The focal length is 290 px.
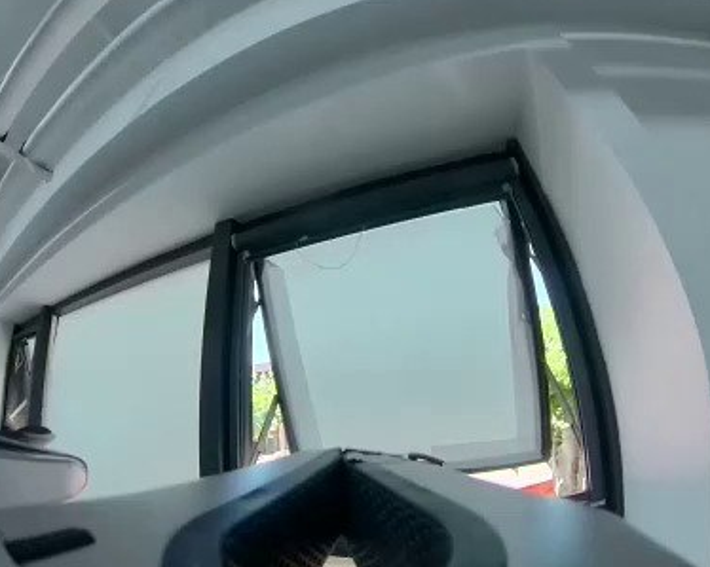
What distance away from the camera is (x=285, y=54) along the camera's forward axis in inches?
22.87

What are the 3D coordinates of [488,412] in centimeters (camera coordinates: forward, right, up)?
(75.2, 39.4, -37.1)

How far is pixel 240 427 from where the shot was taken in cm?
66.8

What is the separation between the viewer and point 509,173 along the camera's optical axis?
2.211ft

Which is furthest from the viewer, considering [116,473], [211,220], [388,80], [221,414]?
[116,473]

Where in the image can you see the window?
(397, 334)

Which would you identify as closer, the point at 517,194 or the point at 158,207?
the point at 517,194

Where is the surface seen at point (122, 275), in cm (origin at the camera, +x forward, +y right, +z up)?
(109.1, -106.0, 5.0)

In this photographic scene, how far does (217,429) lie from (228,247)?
1.746 feet

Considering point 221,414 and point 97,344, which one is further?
point 97,344

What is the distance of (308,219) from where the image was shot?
2.614 ft

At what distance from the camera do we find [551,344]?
0.685 meters

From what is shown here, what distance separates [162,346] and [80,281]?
664mm

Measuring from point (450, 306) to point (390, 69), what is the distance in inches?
24.14

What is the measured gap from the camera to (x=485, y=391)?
0.760m

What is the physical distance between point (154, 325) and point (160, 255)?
0.294 metres

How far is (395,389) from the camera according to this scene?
823mm

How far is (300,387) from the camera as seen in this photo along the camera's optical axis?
2.941 feet
